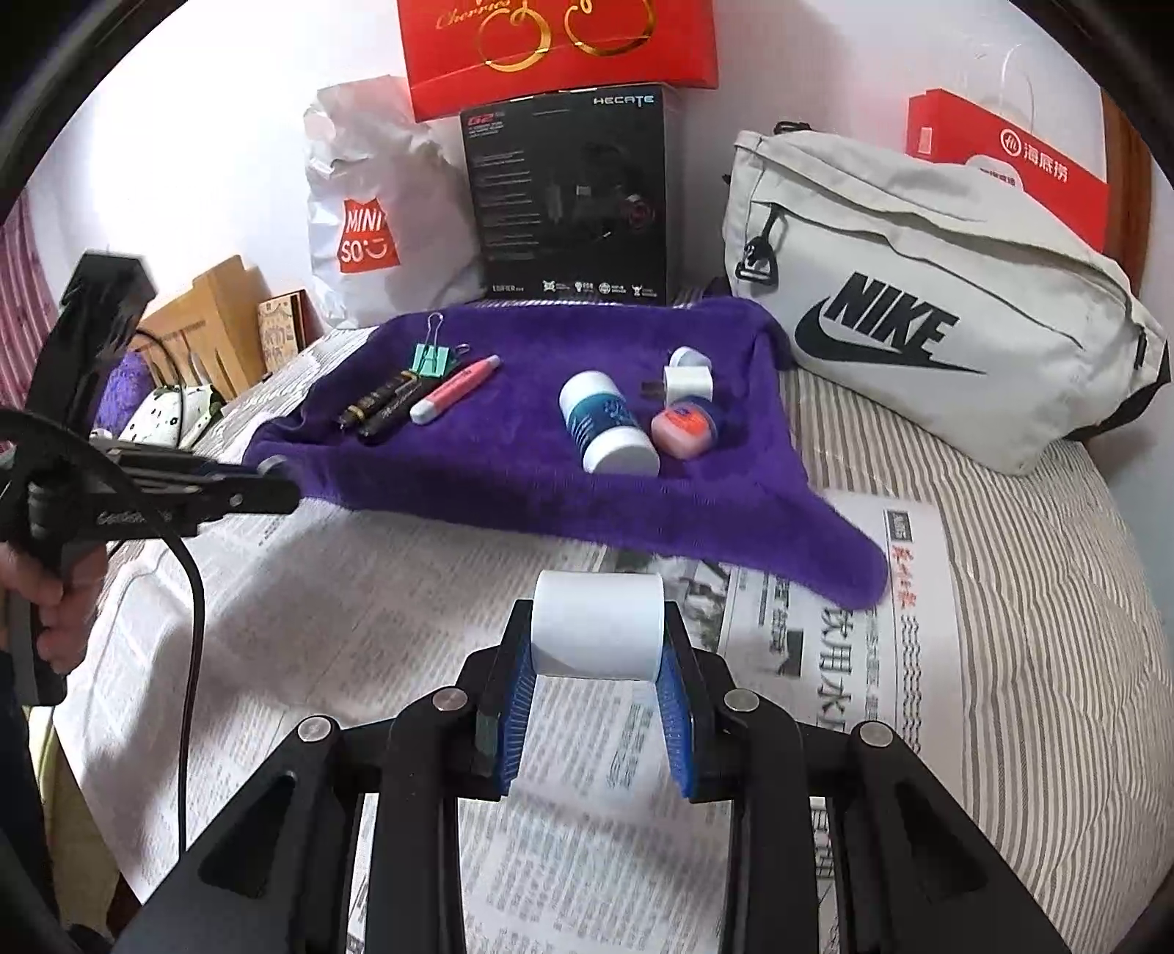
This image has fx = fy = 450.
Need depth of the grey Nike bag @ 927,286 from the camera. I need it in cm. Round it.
approx. 21 cm
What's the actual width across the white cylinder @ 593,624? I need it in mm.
approx. 31 mm
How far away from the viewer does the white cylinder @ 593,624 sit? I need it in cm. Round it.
approx. 10 cm
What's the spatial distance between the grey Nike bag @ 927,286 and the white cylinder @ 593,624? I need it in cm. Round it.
approx. 30 cm
